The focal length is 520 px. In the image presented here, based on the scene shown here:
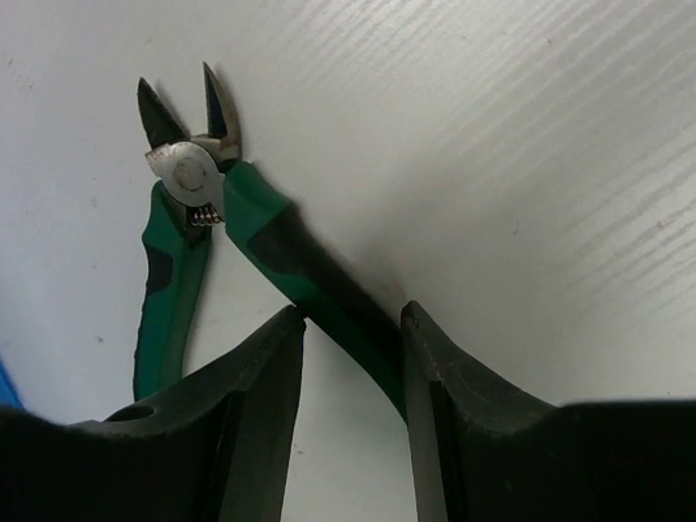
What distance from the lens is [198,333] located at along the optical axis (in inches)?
7.18

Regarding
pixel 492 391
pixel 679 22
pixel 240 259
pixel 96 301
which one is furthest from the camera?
pixel 96 301

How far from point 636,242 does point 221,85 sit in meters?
0.120

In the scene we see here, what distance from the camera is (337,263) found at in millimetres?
156

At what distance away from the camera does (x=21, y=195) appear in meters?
0.177

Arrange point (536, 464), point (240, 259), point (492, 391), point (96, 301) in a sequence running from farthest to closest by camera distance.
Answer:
point (96, 301) → point (240, 259) → point (492, 391) → point (536, 464)

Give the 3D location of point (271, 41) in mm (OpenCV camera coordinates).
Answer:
(-20, -58, 134)

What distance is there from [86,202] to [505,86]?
0.445ft

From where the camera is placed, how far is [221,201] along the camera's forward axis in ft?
0.474

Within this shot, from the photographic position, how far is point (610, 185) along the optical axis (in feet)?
0.419

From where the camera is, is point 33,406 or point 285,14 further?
point 33,406

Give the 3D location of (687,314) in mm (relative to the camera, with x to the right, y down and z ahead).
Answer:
(93, 15, 136)

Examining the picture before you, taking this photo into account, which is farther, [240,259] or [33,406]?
[33,406]

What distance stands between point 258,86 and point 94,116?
55mm

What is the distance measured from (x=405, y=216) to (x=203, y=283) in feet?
0.237

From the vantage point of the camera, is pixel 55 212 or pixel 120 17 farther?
pixel 55 212

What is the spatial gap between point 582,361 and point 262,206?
103 millimetres

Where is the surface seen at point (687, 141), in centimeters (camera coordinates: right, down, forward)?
(8.2, -2.9, 11.9)

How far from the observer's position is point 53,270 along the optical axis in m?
0.187

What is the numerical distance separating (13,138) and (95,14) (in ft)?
0.175

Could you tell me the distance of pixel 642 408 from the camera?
3.3 cm

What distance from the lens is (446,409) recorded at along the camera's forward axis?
74 millimetres

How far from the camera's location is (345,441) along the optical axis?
18.6cm
